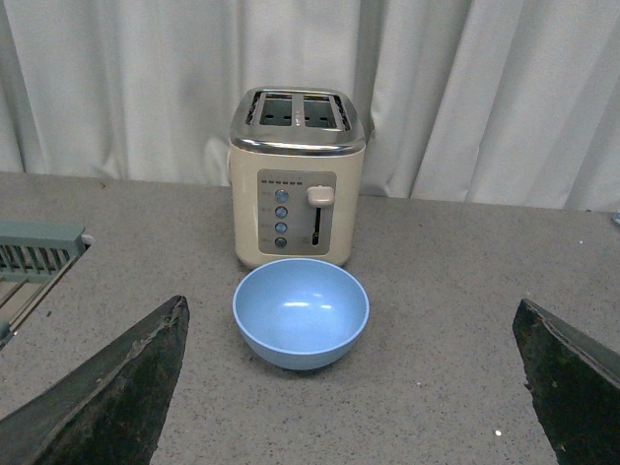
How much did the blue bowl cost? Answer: I can't tell the bowl's price from the photo.
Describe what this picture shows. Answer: A blue bowl sits in front of a cream and silver toaster on a grey speckled surface, with pale curtains behind, part of a grey-green slatted object at the left, and dark gripper fingers at the lower sides.
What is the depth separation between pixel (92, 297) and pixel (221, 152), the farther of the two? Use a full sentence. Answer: Depth-wise, pixel (221, 152) exceeds pixel (92, 297) by 238 millimeters.
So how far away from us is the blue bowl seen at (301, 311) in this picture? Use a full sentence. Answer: The blue bowl seen at (301, 311) appears at a camera distance of 449 millimeters.
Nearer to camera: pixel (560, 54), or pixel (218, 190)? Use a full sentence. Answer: Of pixel (560, 54) and pixel (218, 190), the camera is closer to pixel (560, 54).
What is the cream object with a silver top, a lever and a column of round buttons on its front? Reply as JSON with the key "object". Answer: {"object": "toaster"}
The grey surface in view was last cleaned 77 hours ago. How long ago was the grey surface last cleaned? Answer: It was last cleaned 77 hours ago.
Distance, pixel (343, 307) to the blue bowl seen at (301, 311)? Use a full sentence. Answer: The direct distance between pixel (343, 307) and the blue bowl seen at (301, 311) works out to 51 millimeters.
